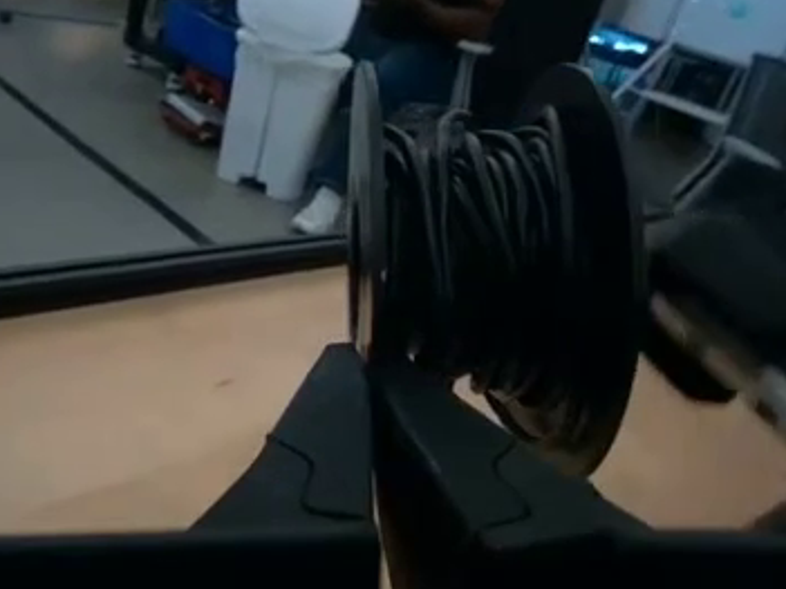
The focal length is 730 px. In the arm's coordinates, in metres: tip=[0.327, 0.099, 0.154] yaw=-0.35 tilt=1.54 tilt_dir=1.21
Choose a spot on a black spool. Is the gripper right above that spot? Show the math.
Black spool: at (493, 229)
Going straight down, the gripper lands at: (378, 387)
Gap right in the image: about 0.010 m
Gap up in the image: about 0.010 m
Image right, in the arm's axes = (cos(yaw), sin(yaw)) = (cos(-0.35), sin(-0.35)) = (0.939, -0.343)
Image up, in the arm's axes = (-sin(yaw), cos(yaw)) = (0.343, 0.939)
Move = gap right * image right + gap up * image up = 0.010 * (0.939, -0.343) + 0.010 * (0.343, 0.939) = (0.013, 0.006) m
Goal = tip + move = (0.327, 0.099) + (0.013, 0.006) = (0.340, 0.105) m
Length of the move = sqrt(0.013^2 + 0.006^2) = 0.014 m
Lined up (within 0.02 m)? 0.014 < 0.02, so yes
